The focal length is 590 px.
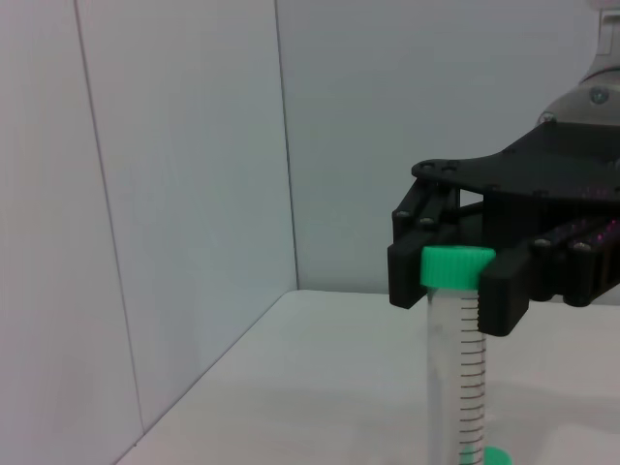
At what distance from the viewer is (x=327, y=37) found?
760 millimetres

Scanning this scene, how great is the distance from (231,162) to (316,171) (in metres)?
0.18

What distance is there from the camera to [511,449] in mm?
481

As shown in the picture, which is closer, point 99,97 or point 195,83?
point 99,97

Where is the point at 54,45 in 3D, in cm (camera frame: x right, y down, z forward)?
(-17.3, -13.2, 41.3)

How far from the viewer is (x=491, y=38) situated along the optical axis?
700 millimetres

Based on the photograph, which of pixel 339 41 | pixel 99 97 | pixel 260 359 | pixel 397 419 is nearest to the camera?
pixel 99 97

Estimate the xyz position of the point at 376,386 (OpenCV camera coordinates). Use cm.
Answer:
(7.2, 15.0, 58.9)

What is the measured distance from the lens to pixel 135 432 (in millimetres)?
520

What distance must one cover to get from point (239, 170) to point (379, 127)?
0.20 m

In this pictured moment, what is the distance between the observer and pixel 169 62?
1.784ft

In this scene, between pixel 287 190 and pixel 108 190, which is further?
pixel 287 190

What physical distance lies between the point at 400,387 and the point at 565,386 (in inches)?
6.14

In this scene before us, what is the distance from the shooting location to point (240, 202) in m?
0.69

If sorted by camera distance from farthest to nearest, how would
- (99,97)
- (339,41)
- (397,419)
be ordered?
1. (339,41)
2. (397,419)
3. (99,97)

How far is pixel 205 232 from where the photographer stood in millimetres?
620

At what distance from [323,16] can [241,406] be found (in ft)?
1.60

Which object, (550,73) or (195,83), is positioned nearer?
(195,83)

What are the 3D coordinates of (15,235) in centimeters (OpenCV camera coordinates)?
(-18.8, 0.0, 38.9)

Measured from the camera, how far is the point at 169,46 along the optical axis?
54.3 centimetres

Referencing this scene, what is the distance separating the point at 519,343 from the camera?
661mm

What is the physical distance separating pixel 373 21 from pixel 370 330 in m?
0.38

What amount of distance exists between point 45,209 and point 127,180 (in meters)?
0.09
